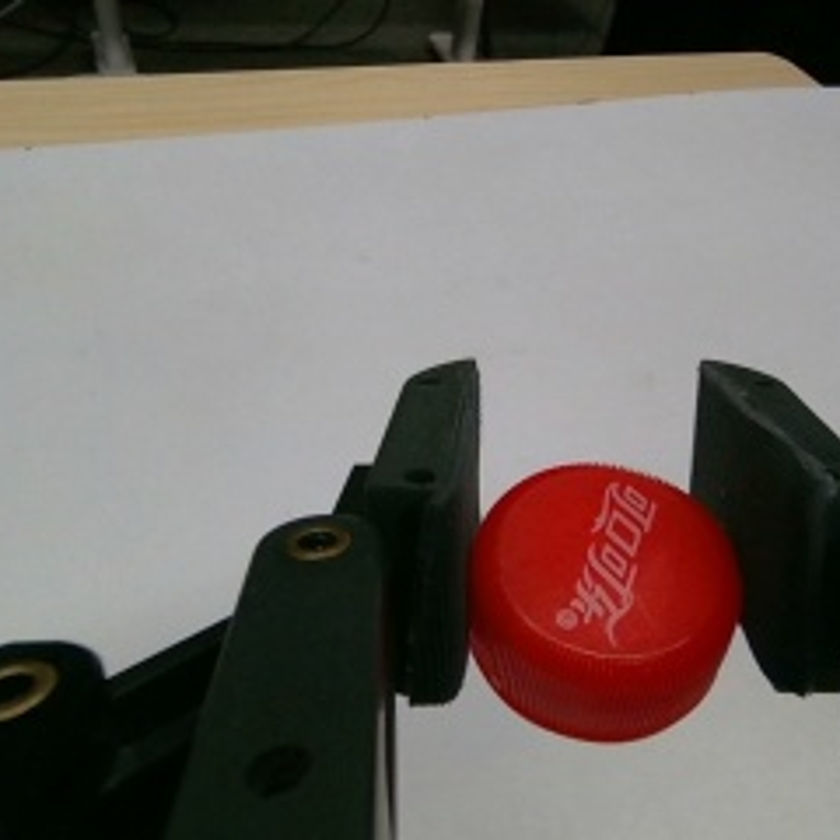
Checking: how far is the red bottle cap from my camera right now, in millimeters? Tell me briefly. Its depth is about 83 mm.
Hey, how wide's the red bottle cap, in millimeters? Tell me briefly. roughly 30 mm
